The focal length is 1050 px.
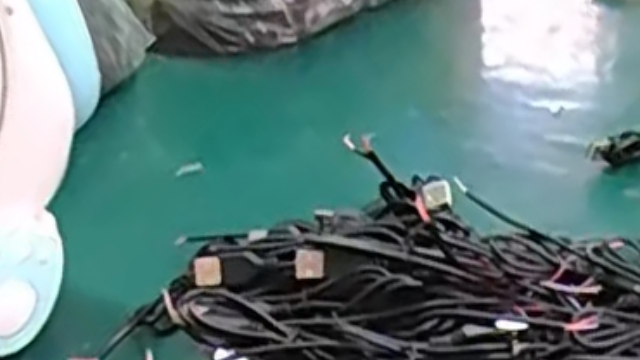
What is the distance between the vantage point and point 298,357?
0.400m

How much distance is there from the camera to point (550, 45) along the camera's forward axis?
72.9 centimetres

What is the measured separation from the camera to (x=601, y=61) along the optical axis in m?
0.701

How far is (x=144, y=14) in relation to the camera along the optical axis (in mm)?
790

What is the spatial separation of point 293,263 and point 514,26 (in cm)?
38.9

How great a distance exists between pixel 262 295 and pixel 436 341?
0.268 ft

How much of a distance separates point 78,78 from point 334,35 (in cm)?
35.9

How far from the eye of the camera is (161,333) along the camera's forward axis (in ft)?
1.587

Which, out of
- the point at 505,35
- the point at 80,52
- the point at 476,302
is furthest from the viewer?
the point at 505,35

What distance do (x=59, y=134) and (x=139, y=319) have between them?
8.9 cm

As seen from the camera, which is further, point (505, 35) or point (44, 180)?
point (505, 35)

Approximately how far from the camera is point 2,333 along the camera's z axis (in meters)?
0.466

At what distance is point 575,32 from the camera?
749 mm

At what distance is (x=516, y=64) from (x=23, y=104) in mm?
367

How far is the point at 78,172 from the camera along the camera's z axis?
0.641 meters

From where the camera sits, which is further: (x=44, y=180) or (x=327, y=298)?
(x=44, y=180)

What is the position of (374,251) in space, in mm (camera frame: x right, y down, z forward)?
(22, 29, 430)

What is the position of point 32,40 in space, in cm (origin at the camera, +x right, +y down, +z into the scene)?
(-11.8, -5.7, 44.3)

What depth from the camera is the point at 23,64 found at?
1.444 ft

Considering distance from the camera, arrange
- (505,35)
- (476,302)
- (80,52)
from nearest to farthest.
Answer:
1. (476,302)
2. (80,52)
3. (505,35)

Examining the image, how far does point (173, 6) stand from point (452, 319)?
1.386 feet

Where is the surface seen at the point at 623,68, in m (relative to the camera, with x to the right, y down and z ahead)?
(0.200, -0.073, 0.687)
